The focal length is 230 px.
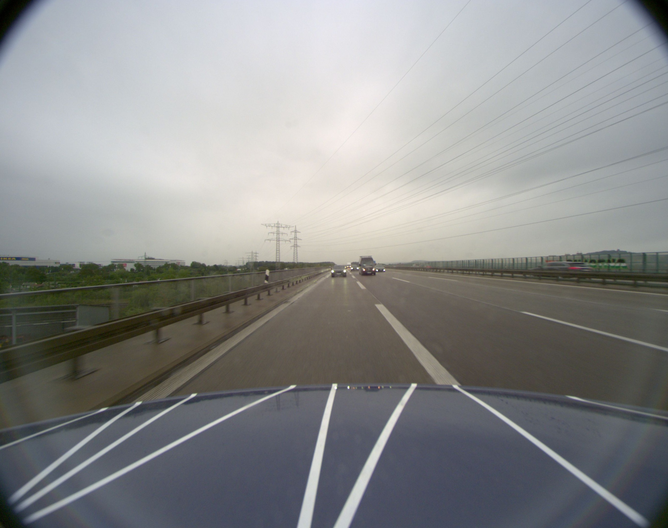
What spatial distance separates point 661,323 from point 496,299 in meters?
4.54

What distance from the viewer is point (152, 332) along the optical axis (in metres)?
3.88

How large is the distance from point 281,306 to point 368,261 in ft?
88.2

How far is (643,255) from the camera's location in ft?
87.3

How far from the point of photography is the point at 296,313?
799cm

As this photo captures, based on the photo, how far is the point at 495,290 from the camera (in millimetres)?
13278

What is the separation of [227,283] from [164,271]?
42194mm

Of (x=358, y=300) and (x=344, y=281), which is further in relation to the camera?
(x=344, y=281)

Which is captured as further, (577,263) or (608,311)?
(577,263)

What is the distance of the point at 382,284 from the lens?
747 inches

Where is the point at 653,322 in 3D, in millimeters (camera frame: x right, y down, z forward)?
(8372, 1470, 6168)

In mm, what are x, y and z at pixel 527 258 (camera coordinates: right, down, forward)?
(35539, -1471, 43442)

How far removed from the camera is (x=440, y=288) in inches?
598

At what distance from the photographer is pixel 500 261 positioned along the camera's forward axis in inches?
2017

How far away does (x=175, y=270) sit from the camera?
41550mm

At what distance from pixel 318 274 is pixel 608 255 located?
37.5 meters

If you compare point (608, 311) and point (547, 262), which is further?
point (547, 262)

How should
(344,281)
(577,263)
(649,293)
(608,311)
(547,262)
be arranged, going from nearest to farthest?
1. (608,311)
2. (649,293)
3. (344,281)
4. (577,263)
5. (547,262)

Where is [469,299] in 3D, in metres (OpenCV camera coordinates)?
(6.08, 1.49, 10.59)

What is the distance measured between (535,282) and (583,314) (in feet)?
39.0

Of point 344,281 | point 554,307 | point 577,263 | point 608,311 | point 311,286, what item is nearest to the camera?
point 608,311

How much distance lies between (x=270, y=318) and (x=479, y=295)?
398 inches

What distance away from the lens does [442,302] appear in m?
9.90
